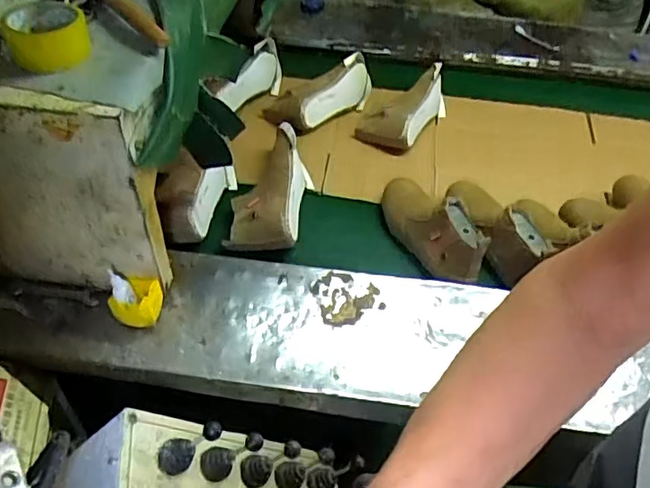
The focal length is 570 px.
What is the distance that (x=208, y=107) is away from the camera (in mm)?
899

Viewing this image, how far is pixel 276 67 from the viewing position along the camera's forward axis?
4.616 ft

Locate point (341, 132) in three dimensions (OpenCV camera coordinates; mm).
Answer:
(37, -248, 1281)

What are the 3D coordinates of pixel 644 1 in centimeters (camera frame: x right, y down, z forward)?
(121.3, -92.2, 217.8)

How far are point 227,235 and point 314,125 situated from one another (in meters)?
0.356

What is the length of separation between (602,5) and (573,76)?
0.960 m

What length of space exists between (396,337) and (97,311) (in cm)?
46.4

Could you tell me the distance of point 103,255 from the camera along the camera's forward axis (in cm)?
84.7

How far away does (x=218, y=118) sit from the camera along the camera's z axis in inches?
36.30

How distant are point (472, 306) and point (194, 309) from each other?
44.7 cm

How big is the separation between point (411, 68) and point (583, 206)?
1.921ft

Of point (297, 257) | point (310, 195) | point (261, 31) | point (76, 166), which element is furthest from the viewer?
point (261, 31)

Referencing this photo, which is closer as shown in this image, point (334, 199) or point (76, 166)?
point (76, 166)

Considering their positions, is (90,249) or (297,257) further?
(297,257)

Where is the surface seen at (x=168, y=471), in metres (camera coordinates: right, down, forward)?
(-0.178, 0.259, 0.653)

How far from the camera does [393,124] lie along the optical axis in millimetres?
1234

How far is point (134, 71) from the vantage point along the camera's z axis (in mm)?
744

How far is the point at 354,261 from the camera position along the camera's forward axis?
1058mm

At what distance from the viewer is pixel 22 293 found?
904mm

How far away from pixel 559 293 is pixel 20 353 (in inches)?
29.94

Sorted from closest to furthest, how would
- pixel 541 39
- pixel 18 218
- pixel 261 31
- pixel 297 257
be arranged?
pixel 18 218
pixel 297 257
pixel 261 31
pixel 541 39

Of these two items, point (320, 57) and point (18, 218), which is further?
point (320, 57)

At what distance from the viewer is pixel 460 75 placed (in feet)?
4.613
